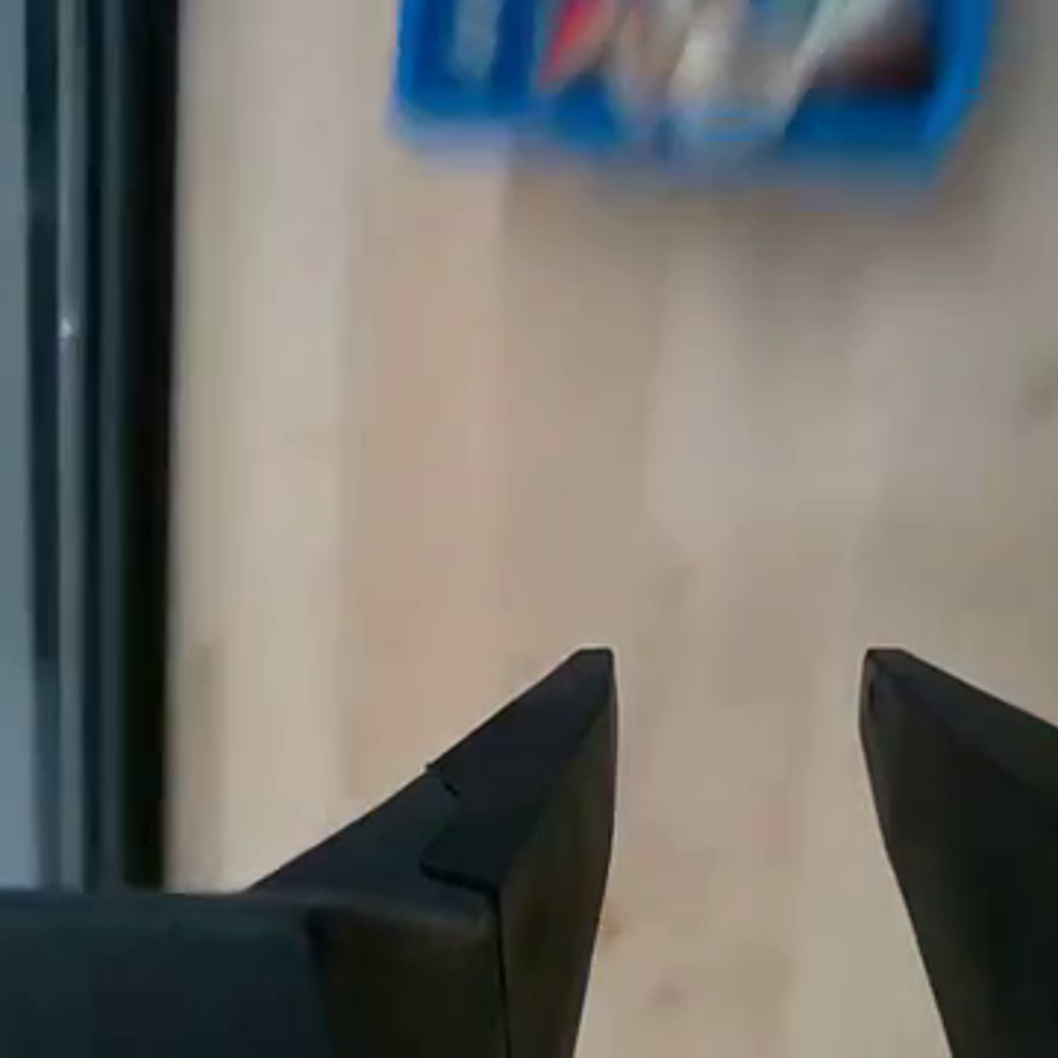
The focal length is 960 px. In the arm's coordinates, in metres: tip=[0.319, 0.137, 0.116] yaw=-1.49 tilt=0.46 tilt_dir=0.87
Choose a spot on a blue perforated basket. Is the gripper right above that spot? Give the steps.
Blue perforated basket: pixel (862, 133)
Where the gripper would land: (883, 604)
Offset right in the image ≈ 0.002 m
Offset up in the image ≈ 0.094 m
Image right, in the arm's axes = (cos(yaw), sin(yaw)) = (cos(-1.49), sin(-1.49)) = (0.081, -0.997)
Image up, in the arm's axes = (-sin(yaw), cos(yaw)) = (0.997, 0.081)
Move = offset right × image right + offset up × image up = 0.002 × (0.081, -0.997) + 0.094 × (0.997, 0.081) = (0.094, 0.006) m
Goal = tip + move = (0.319, 0.137) + (0.094, 0.006) = (0.413, 0.143) m
Distance to move = √(0.094² + 0.006²) = 0.094 m
Lined up (within 0.02 m)? 0.094 ≥ 0.02, so no
